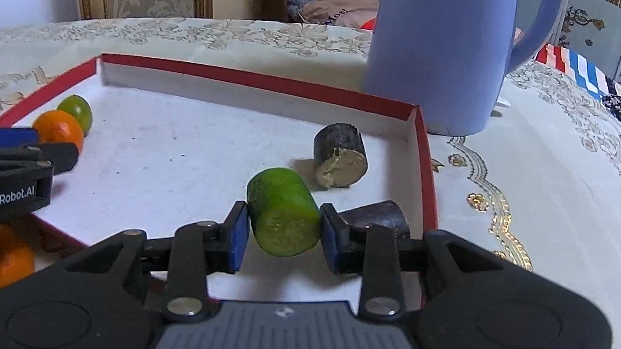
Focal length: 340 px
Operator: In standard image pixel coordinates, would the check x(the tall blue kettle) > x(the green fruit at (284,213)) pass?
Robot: yes
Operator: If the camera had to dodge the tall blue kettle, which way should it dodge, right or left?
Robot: left
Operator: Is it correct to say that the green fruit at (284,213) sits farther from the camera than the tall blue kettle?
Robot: no
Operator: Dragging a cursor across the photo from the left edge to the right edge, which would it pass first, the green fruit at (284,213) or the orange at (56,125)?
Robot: the orange
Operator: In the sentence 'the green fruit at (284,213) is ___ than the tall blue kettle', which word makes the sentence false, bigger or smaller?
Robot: bigger
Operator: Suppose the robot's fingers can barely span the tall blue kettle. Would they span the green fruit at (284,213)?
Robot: yes
